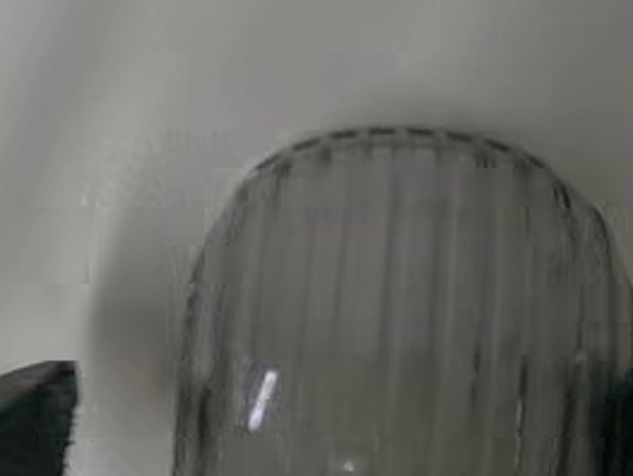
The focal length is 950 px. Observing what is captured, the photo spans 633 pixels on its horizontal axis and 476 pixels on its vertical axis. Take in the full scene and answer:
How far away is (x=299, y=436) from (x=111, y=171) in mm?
40

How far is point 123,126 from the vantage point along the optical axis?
106mm

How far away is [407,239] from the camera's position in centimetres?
8.8

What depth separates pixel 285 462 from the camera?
0.085m

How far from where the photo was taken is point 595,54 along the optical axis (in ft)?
0.335

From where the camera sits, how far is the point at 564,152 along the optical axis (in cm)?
10.3

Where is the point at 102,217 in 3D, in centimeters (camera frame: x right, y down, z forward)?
(-2.5, -0.2, 10.7)

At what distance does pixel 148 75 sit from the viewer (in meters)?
0.105

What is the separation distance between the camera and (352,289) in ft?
0.284

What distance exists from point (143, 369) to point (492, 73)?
51mm

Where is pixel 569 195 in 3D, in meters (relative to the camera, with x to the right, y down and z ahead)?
(0.025, -0.004, 0.098)

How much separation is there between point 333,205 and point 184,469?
31 millimetres

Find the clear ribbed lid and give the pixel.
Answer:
(400, 445)

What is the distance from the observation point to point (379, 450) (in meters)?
0.083
